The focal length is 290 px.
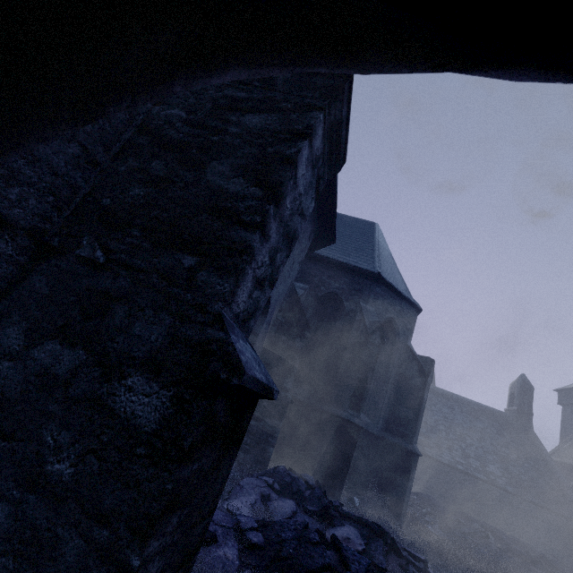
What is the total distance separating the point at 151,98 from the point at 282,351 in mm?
7192

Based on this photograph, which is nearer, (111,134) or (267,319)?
(111,134)

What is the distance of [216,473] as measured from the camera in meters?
1.34

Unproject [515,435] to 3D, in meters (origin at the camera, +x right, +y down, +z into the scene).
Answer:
(18.88, 12.30, 23.64)

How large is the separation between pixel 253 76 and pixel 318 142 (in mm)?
922

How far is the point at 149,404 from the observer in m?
1.14

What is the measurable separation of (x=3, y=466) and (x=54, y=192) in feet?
4.31

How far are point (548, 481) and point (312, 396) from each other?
22678 mm

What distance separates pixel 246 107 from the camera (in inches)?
71.5

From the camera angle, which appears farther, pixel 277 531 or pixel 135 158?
pixel 277 531

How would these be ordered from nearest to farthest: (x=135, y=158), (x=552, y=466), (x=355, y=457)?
(x=135, y=158) < (x=355, y=457) < (x=552, y=466)

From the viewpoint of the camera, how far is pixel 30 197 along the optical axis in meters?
1.49

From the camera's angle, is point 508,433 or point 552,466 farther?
point 508,433

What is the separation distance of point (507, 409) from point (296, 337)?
2939 cm

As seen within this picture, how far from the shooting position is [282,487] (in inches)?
231

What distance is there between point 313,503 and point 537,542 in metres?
22.1

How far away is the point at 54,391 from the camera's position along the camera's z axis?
122cm

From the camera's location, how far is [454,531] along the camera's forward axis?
11414 millimetres

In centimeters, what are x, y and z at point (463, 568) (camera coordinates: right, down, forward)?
(409, 651, 663)

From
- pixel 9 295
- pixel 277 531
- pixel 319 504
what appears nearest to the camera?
pixel 9 295

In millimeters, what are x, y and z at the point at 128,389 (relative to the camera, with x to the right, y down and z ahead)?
(-652, 423, 1182)

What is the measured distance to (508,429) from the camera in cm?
2417

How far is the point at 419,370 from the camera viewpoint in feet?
34.5
